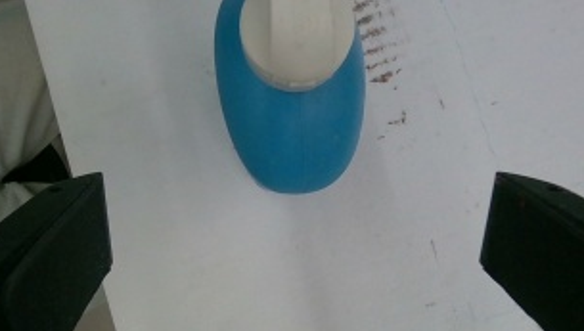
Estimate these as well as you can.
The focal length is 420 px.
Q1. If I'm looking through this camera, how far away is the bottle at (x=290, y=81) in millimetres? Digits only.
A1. 120

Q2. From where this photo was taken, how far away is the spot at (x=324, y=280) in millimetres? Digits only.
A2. 305

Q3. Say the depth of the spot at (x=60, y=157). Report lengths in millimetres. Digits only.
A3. 506

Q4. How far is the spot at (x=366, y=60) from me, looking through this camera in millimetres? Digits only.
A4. 313

